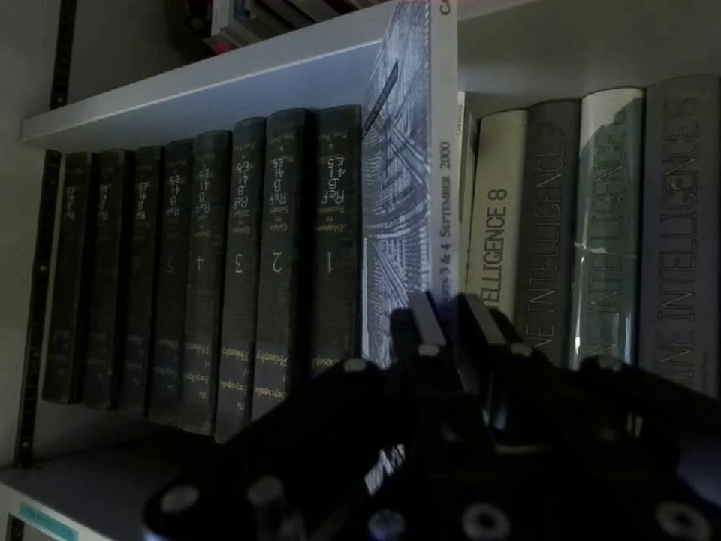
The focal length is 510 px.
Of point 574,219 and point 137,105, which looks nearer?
point 574,219

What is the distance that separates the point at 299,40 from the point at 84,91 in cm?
40.3

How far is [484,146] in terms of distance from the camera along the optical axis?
1.370ft

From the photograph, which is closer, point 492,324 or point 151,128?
point 492,324

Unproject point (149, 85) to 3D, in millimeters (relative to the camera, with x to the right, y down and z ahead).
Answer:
(-179, -157, 432)

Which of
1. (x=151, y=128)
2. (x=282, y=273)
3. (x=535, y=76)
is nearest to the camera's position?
(x=535, y=76)

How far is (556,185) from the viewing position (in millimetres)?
377

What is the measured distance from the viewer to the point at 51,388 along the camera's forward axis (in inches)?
22.32

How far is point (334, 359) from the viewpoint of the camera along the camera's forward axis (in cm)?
39.8

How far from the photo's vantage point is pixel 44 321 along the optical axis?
0.581m

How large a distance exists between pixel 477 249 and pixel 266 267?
6.82 inches

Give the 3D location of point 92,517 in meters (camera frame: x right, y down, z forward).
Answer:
(-0.233, 0.215, 0.442)

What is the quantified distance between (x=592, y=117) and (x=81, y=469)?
59.4cm

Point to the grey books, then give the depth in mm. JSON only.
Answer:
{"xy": [682, 225], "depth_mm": 329}

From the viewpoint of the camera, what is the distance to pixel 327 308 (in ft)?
1.328

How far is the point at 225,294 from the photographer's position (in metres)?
0.457

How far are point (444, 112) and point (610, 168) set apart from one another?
243 mm

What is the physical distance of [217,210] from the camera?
478mm
